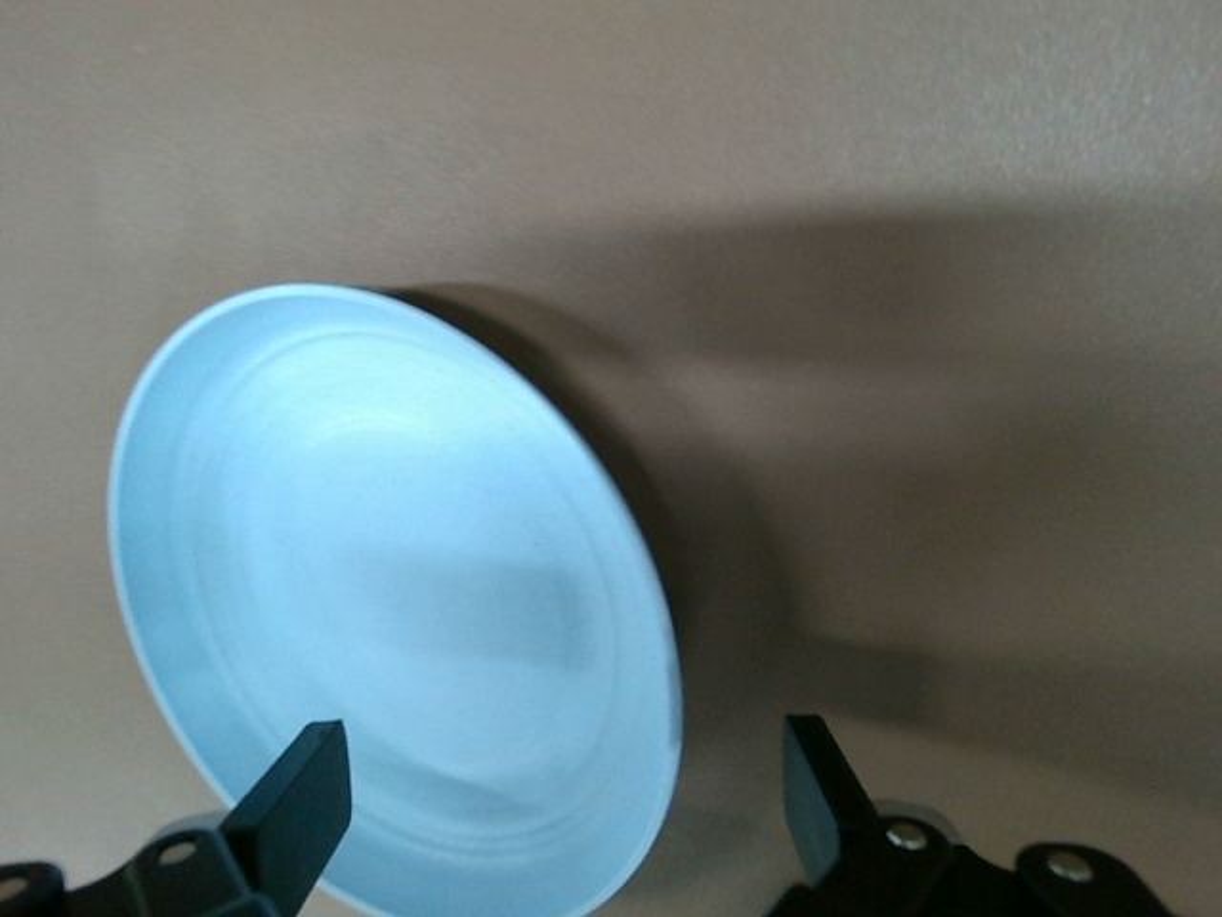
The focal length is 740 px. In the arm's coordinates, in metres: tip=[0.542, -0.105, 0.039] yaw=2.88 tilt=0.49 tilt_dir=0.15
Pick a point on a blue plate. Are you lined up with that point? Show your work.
Blue plate: at (380, 575)
Spot straight below the gripper: (636, 646)
Offset right in the image ≈ -0.089 m
Offset up in the image ≈ 0.001 m
Image right, in the arm's axes = (cos(yaw), sin(yaw)) = (cos(2.88), sin(2.88)) = (-0.966, 0.259)
Image up, in the arm's axes = (-sin(yaw), cos(yaw)) = (-0.259, -0.966)
Move = offset right × image right + offset up × image up = -0.089 × (-0.966, 0.259) + 0.001 × (-0.259, -0.966) = (0.086, -0.024) m
Target = tip + move = (0.542, -0.105) + (0.086, -0.024) = (0.628, -0.129) m
Length of the move = √(0.086² + (-0.024)²) = 0.089 m
Lined up (within 0.02 m)? 0.089 ≥ 0.02, so no
